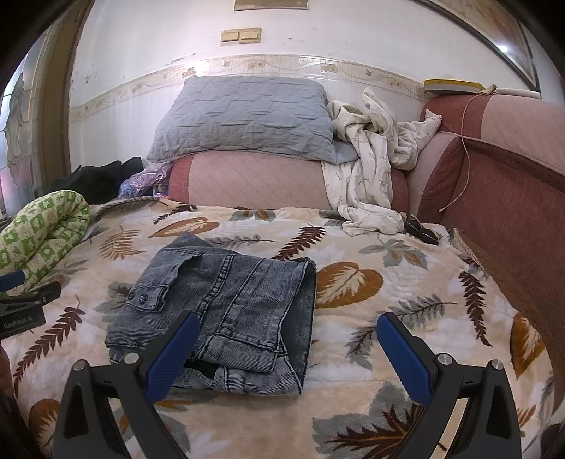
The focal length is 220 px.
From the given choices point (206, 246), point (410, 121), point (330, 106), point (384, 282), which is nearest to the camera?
point (206, 246)

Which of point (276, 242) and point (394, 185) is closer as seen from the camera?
point (276, 242)

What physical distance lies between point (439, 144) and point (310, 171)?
0.496m

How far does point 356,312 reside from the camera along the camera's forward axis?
0.298 meters

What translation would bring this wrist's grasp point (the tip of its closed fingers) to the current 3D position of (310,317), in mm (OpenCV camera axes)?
(31, 50, 135)

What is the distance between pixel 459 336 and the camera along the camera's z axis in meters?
0.236

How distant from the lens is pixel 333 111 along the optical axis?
1.939ft

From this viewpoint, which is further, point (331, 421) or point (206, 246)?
point (206, 246)

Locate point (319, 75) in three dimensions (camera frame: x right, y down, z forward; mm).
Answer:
(138, -707, 666)

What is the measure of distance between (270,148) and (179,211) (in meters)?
0.331

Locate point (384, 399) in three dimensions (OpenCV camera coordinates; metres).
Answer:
(0.106, 0.163, 0.174)

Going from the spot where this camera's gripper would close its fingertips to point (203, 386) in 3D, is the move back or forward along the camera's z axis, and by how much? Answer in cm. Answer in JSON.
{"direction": "forward", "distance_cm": 3.3}

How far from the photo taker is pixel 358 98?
70.9cm

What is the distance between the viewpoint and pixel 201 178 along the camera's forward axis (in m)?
0.603

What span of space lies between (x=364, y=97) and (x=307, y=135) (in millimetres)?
291

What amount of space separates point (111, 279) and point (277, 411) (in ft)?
1.190

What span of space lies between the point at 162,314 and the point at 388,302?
0.322 metres

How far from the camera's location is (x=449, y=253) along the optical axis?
43.2 centimetres

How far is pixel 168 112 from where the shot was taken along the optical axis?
0.563 meters

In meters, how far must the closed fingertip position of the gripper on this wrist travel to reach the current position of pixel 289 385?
0.092

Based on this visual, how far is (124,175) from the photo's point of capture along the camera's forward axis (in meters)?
0.684

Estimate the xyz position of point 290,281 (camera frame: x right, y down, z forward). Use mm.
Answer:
(7, 43, 279)

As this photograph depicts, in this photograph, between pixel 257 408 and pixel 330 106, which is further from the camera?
pixel 330 106

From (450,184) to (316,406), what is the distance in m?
0.787

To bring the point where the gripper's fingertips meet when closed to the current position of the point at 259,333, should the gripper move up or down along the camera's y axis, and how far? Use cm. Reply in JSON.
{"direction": "down", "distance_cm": 5.5}

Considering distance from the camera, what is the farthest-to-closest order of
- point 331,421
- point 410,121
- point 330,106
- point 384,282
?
point 410,121 → point 330,106 → point 384,282 → point 331,421

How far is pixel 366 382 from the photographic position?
19.5cm
